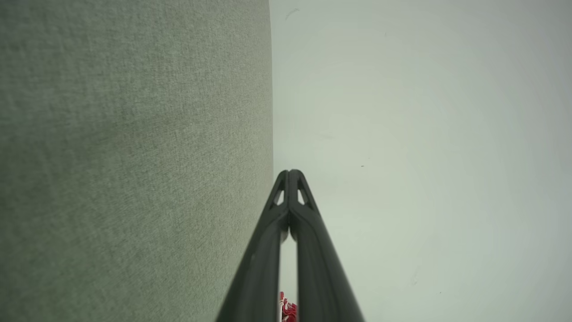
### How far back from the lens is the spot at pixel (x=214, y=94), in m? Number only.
0.185

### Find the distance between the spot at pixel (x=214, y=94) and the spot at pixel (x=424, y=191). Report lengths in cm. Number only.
56.0

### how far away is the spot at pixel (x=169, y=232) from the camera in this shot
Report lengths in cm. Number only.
14.6

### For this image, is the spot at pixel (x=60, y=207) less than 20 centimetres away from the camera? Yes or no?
Yes.

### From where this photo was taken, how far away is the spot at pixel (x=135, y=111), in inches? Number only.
4.3

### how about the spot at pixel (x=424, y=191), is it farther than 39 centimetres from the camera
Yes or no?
Yes.

